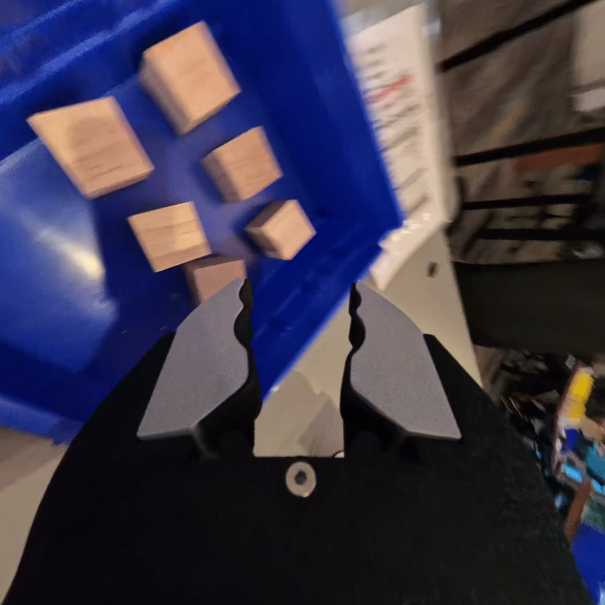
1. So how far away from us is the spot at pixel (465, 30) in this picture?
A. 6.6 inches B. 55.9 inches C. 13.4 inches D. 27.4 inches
B
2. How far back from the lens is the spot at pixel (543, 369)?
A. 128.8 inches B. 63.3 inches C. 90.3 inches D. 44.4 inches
A
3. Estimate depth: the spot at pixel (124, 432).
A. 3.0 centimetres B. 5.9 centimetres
B
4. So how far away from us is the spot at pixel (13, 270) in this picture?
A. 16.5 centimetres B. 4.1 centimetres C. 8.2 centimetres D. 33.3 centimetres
A
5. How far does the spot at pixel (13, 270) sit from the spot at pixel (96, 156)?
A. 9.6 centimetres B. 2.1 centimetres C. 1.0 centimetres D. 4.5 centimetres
A
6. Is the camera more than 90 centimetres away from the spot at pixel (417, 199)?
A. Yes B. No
B
